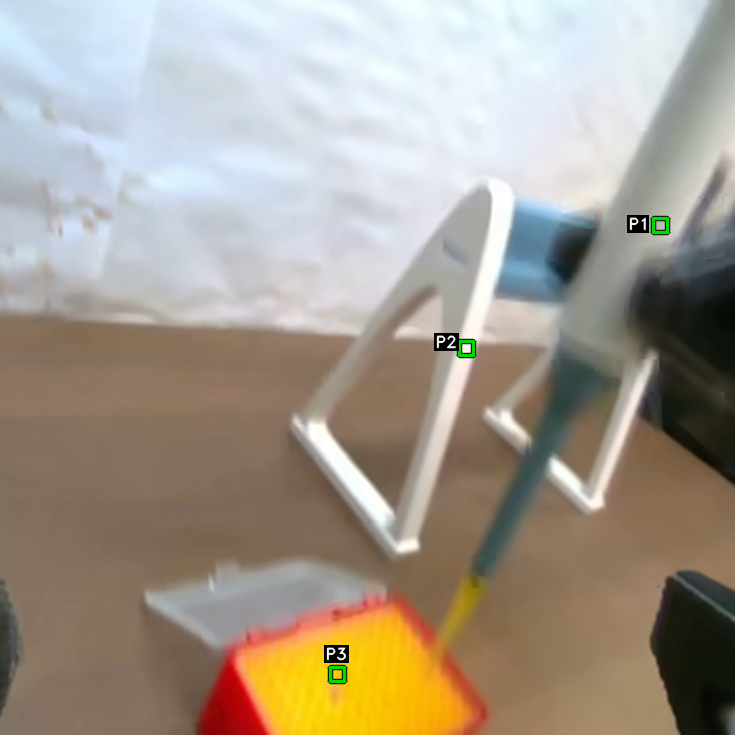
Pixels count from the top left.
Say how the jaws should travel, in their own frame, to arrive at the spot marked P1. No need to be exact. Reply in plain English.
About 8 cm right, 3 cm up and 10 cm forward.

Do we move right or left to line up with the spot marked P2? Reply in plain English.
It's right for the spot marked P2.

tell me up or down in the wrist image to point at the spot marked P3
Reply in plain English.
Down in the wrist-cam view.

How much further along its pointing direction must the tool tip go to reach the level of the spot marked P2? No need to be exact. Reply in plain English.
36 cm in the pointing direction.

